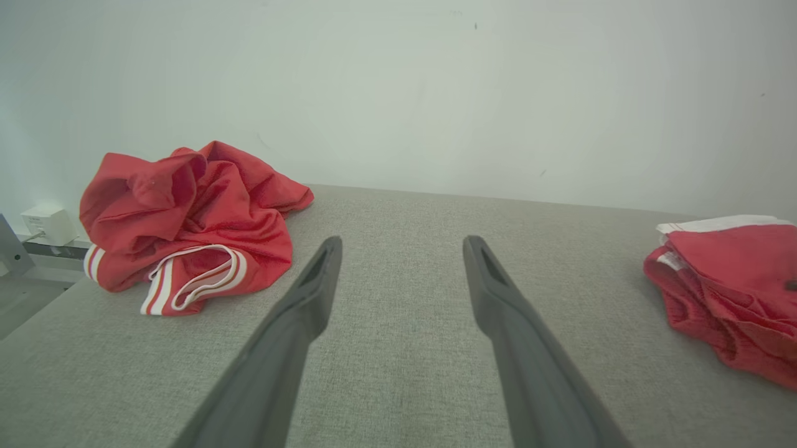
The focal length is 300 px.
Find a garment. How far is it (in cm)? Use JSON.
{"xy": [183, 213], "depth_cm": 23.2}
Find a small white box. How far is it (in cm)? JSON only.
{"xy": [62, 234], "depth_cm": 73.1}
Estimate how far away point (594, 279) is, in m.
0.280
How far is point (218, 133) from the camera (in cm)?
60.0
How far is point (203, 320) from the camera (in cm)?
22.9
